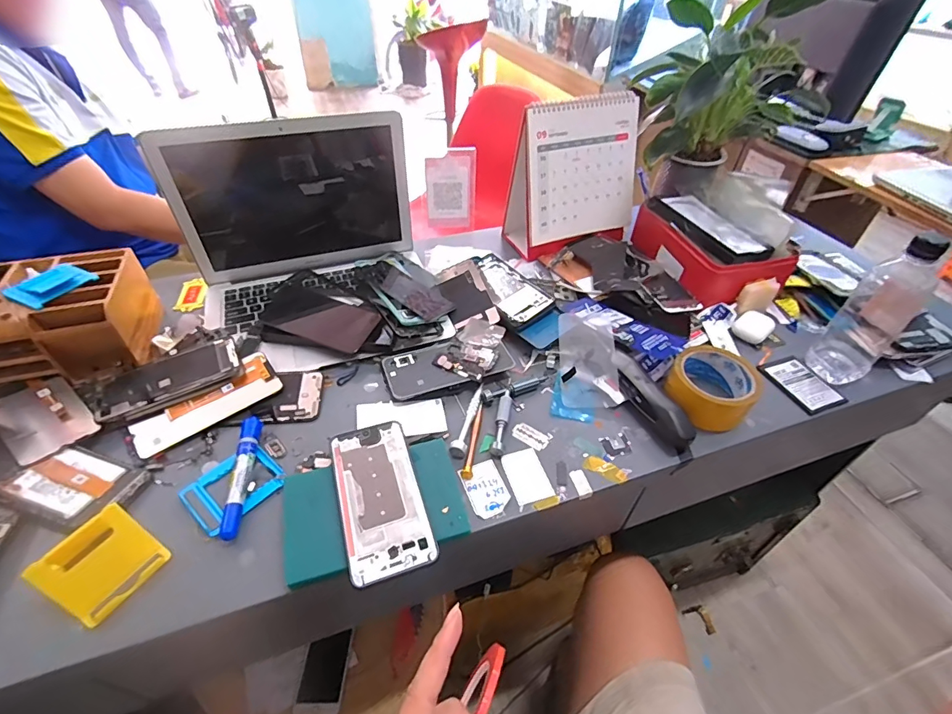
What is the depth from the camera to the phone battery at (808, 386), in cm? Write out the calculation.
Edge pixels: (758, 366), (847, 401)
Actual size parallel to the image plane ≈ 12.3 cm
Size in pixels = √((847 - 758)² + (401 - 366)²) = 96 px
Focal length ≈ 450 px
Depth = focal length · actual size / size in pixels = 450 · 12.3 / 96 = 57.7 cm
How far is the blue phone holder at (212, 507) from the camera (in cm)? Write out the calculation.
Edge pixels: (191, 517), (272, 458)
Actual size parallel to the image plane ≈ 10.1 cm
Size in pixels = √((272 - 191)² + (517 - 458)²) = 100 px
Depth = focal length · actual size / size in pixels = 450 · 10.1 / 100 = 45.5 cm
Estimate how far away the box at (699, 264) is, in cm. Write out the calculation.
Edge pixels: (631, 238), (783, 286)
Actual size parallel to the image plane ≈ 25.4 cm
Size in pixels = √((783 - 631)² + (286 - 238)²) = 159 px
Depth = focal length · actual size / size in pixels = 450 · 25.4 / 159 = 71.9 cm
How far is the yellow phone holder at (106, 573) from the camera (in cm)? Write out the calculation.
Edge pixels: (55, 603), (141, 525)
Actual size parallel to the image plane ≈ 9.8 cm
Size in pixels = √((141 - 55)² + (603 - 525)²) = 116 px
Depth = focal length · actual size / size in pixels = 450 · 9.8 / 116 = 38.0 cm
